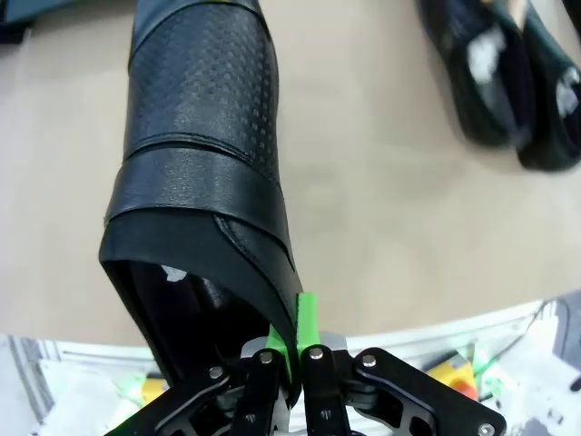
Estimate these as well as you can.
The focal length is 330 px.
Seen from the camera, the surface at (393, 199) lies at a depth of 34.6 cm.
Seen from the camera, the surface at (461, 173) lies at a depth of 34.9 cm.
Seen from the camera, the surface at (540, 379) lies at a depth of 40.6 cm.
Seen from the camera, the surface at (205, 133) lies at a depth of 11.8 cm.
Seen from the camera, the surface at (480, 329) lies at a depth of 51.8 cm.
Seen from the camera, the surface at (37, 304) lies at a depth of 32.4 cm.
